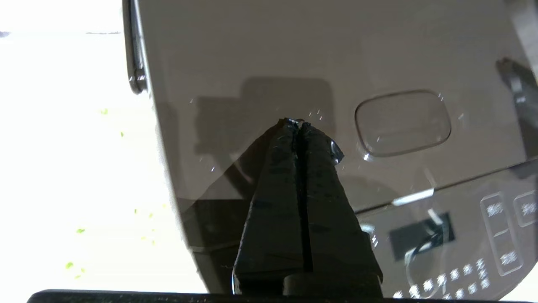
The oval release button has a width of 1.6 inches.
